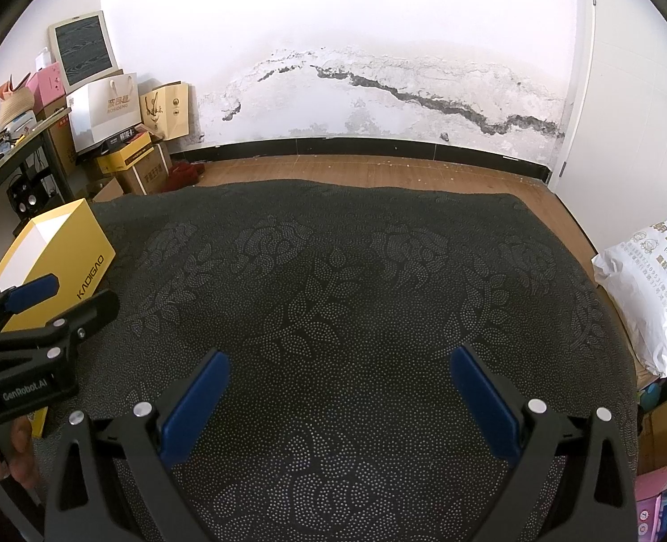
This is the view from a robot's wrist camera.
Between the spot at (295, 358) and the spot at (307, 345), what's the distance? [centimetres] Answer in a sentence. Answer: That's roughly 1.6cm.
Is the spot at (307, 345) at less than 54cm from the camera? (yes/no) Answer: yes
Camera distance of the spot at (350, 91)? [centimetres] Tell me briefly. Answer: About 121.3cm from the camera.
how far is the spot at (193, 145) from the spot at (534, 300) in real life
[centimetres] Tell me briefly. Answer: Best guess: 189.2cm.
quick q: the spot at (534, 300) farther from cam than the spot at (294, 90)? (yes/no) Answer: no
